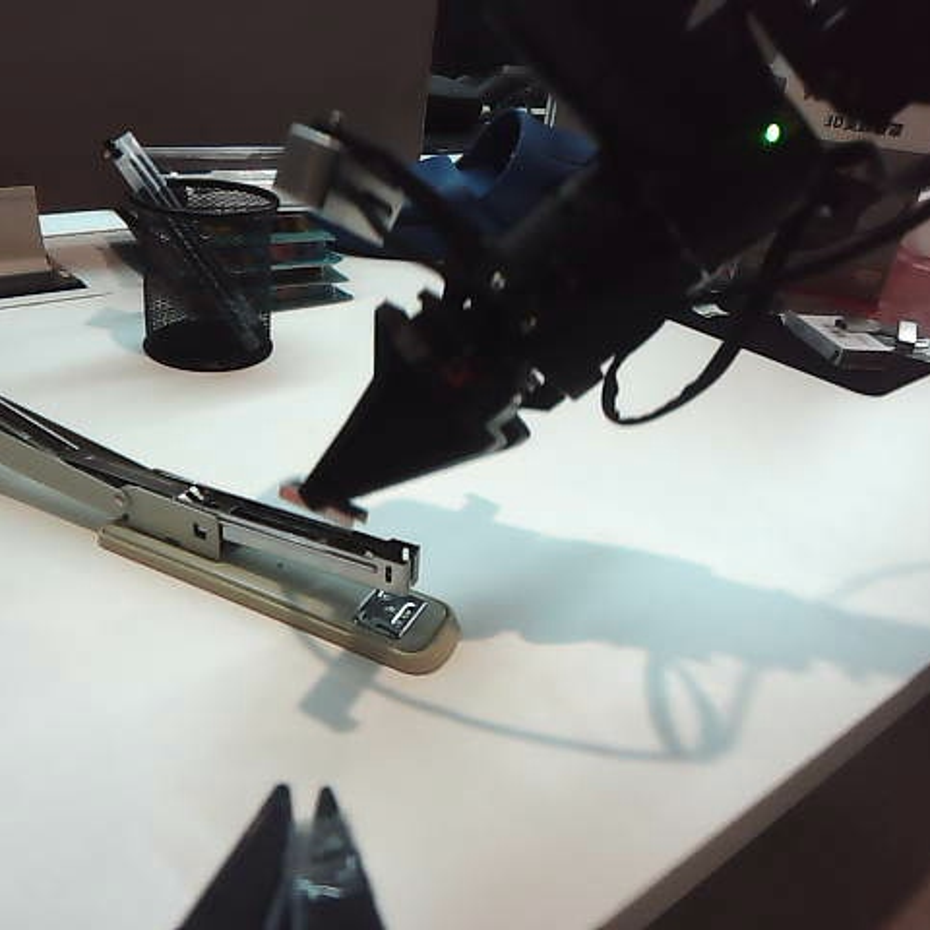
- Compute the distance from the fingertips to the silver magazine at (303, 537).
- 252 mm.
